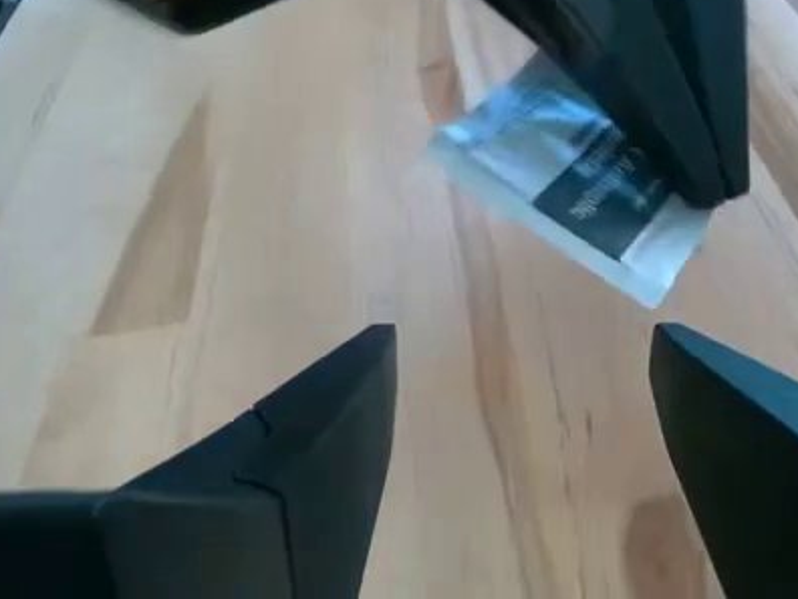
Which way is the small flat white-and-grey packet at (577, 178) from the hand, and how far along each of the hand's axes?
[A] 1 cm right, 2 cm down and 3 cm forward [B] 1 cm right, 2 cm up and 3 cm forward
[B]

